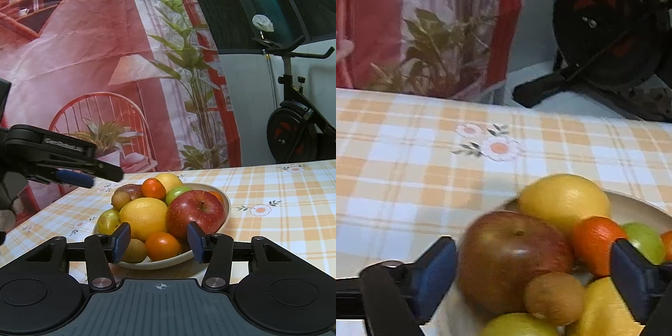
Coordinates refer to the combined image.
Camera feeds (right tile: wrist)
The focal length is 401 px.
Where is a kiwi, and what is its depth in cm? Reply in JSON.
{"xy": [554, 299], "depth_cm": 18.3}
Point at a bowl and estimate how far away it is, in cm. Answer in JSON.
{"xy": [641, 206], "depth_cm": 30.2}
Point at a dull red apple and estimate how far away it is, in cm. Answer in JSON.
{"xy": [513, 265], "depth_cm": 20.2}
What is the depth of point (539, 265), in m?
0.205
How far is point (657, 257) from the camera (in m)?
0.240
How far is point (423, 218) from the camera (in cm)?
29.3
